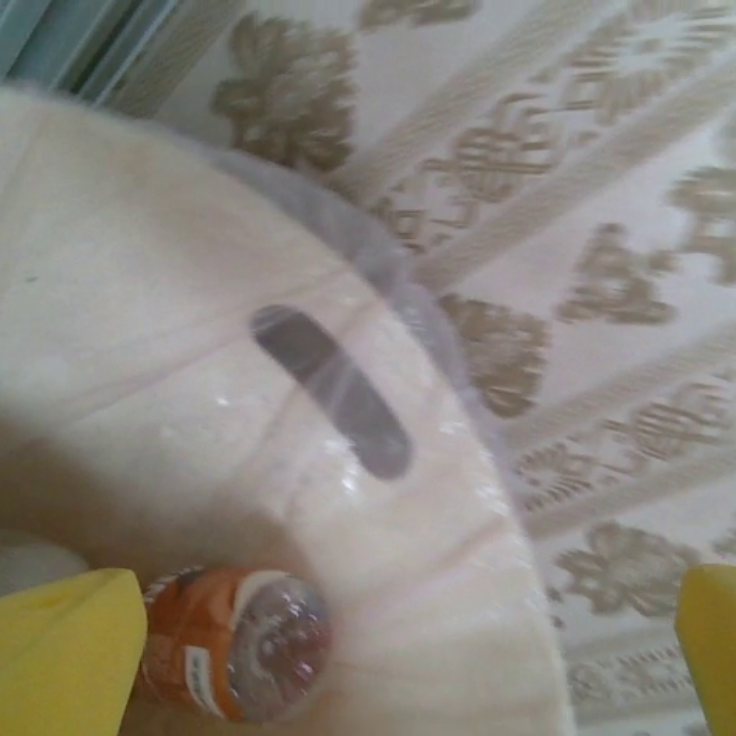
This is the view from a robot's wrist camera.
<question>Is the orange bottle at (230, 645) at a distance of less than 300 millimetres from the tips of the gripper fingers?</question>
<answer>Yes</answer>
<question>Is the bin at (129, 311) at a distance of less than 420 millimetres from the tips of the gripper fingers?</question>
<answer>Yes</answer>
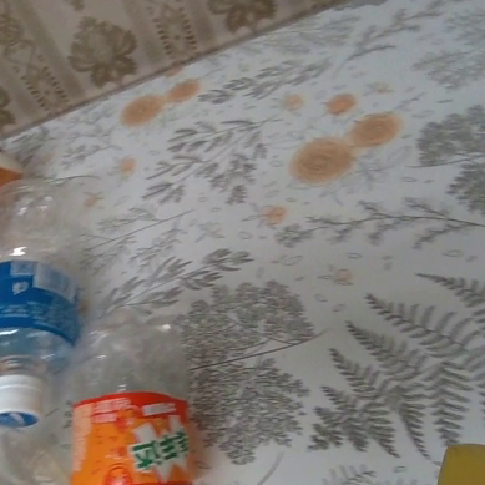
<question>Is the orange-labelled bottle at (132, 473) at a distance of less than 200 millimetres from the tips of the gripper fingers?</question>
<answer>Yes</answer>
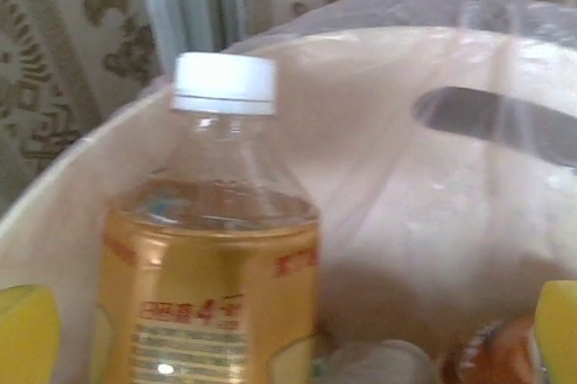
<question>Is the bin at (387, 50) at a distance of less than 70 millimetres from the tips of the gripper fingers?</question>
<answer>No</answer>
